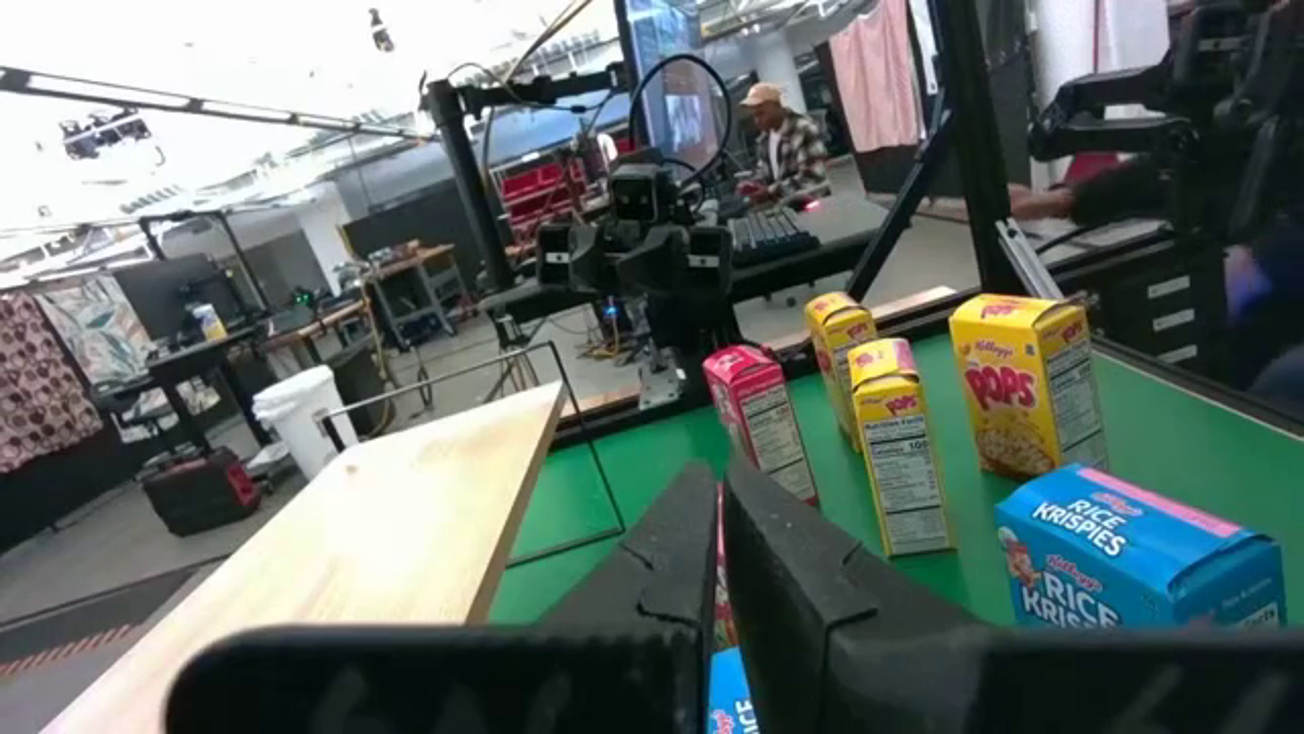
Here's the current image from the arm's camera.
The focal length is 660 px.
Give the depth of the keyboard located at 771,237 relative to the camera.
About 122.6 centimetres
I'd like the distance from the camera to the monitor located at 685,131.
About 128.6 centimetres
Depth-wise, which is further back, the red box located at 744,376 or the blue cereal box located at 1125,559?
The red box
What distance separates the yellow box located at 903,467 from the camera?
About 40.1 centimetres
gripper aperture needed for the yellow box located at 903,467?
About 3.9 centimetres
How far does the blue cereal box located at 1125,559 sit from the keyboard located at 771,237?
About 106.2 centimetres
